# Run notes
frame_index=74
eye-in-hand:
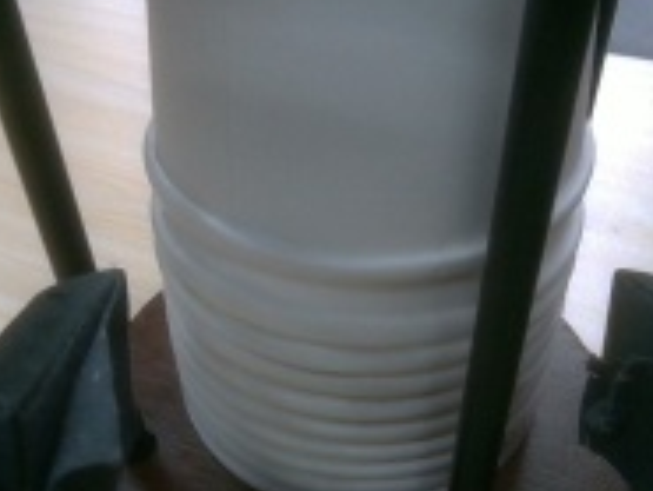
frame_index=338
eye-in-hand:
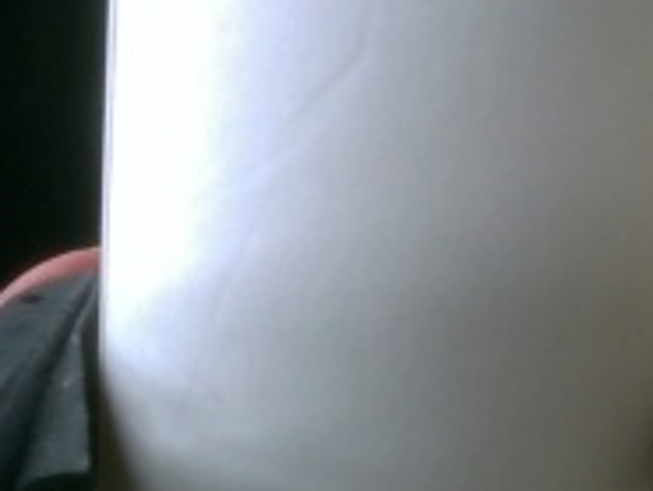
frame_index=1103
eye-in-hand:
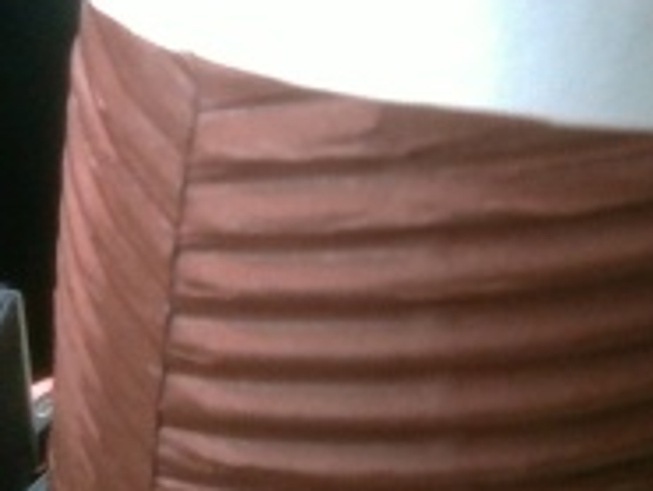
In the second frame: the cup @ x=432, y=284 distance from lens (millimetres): 58
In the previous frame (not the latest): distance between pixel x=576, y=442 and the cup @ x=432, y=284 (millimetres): 24
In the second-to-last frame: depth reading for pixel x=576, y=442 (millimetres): 70
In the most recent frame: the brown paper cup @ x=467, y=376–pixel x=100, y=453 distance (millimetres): 30
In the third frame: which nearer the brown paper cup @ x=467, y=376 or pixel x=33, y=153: brown paper cup @ x=467, y=376
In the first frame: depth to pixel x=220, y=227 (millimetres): 110
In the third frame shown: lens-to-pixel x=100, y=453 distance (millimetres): 61
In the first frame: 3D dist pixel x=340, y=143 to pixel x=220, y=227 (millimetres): 24
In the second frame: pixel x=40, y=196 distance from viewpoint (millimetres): 1268
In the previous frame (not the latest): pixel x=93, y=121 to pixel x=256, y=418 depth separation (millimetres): 1269
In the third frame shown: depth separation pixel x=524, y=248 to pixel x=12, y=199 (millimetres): 1227
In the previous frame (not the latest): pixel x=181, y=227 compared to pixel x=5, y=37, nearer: pixel x=181, y=227
